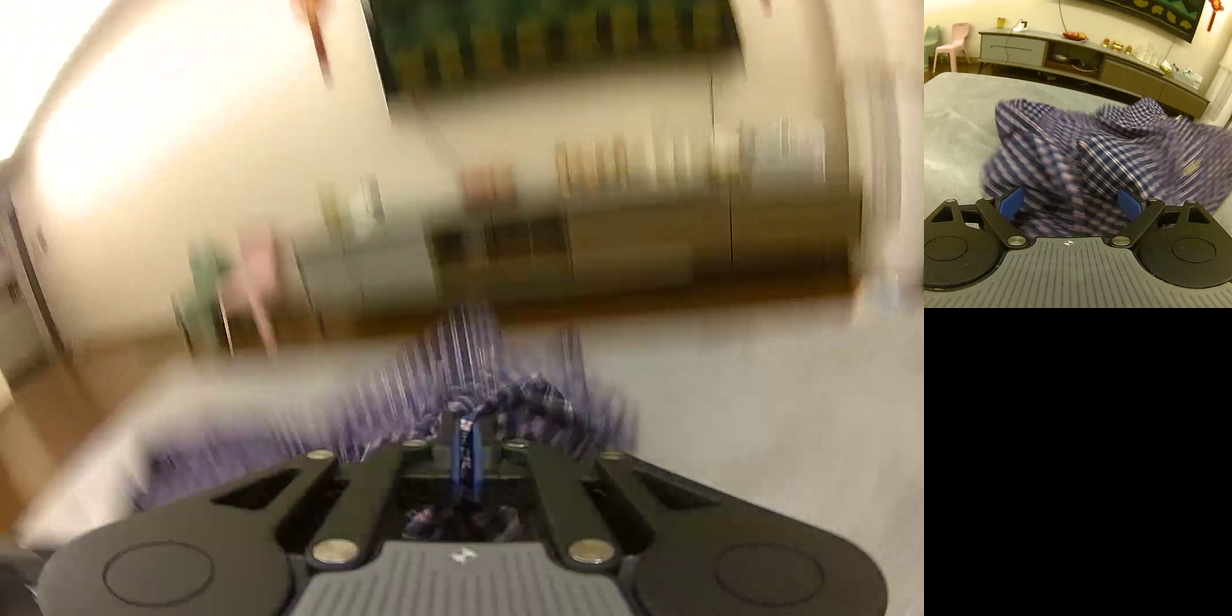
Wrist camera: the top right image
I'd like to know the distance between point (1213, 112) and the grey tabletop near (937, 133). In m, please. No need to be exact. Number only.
2.1
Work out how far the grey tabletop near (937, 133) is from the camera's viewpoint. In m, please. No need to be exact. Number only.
0.3
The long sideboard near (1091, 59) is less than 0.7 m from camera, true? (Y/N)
N
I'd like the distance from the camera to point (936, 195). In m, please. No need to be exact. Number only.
0.2
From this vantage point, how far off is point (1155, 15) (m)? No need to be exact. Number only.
1.1
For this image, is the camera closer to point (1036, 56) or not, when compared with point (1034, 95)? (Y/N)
N
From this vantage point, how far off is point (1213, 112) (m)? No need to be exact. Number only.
1.4
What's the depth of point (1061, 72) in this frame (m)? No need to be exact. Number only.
1.4
